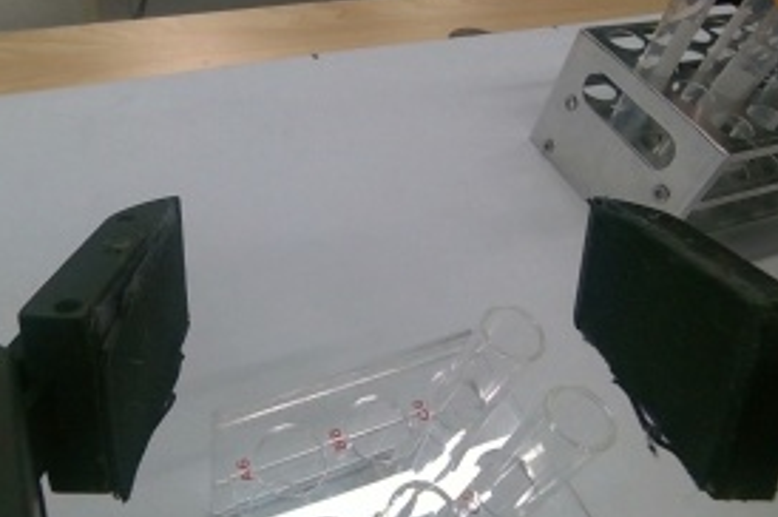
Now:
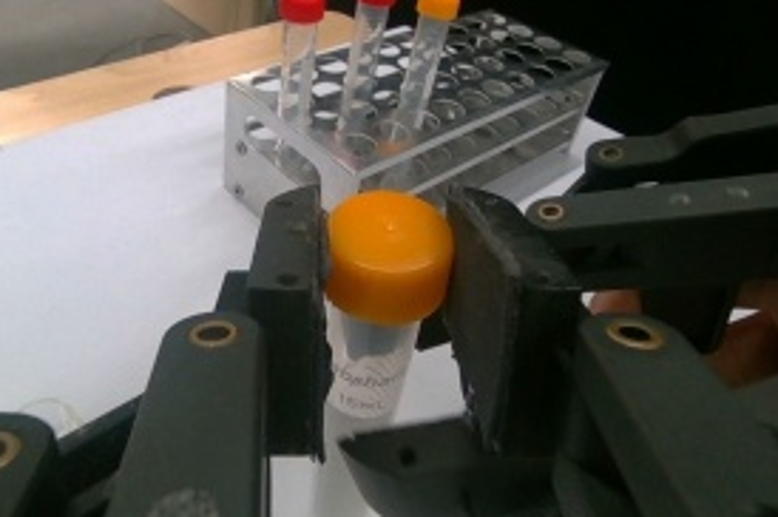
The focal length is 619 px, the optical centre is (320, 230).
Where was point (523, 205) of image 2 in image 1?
out of view
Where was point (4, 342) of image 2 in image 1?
[323, 240]
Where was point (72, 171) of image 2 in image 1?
[382, 93]
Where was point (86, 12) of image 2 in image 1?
out of view
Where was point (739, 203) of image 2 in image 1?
moved
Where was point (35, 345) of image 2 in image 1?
[351, 250]
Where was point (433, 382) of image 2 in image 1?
hidden
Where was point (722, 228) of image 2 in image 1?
moved
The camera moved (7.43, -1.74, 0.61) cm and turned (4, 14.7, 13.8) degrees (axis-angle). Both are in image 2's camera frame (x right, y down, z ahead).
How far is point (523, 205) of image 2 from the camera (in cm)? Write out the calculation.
In image 1: out of view, so can't triangulate
Estimated depth: about 40.5 cm
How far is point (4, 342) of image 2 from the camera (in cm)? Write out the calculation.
In image 1: (323, 240)
Lens distortion: small
With the camera's turn undone = (323, 240) rotated by (-4, -14.7, -13.8) degrees = (170, 303)
Shift in x = 170 - 4 = 166 px
Pixels from centre = 170 - 320 = -150 px
Depth = (focal length * move right - pixels from centre * move ahead) / shift = (619 * 7.43 - (-150) * 0.61) / 166 = (4599.17 - (-91.5)) / 166 = 4690.67 / 166 = 28.3 cm
